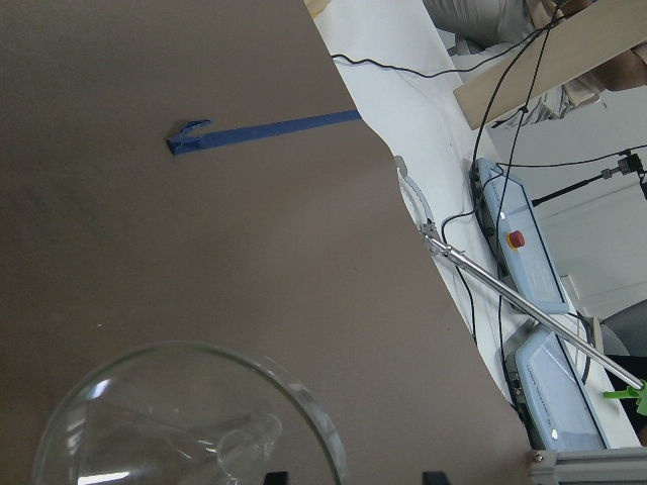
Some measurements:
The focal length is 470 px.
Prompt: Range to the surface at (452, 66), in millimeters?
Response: I'd estimate 1071 mm.

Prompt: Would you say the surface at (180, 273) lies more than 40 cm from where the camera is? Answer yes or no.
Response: No

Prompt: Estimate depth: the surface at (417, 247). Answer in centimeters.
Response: Its depth is about 43.9 cm.

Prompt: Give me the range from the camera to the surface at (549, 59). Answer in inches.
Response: Somewhere near 35.7 in.

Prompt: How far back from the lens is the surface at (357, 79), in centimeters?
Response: 71.6 cm, roughly.

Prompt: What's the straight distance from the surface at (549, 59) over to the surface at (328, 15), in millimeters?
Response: 467 mm

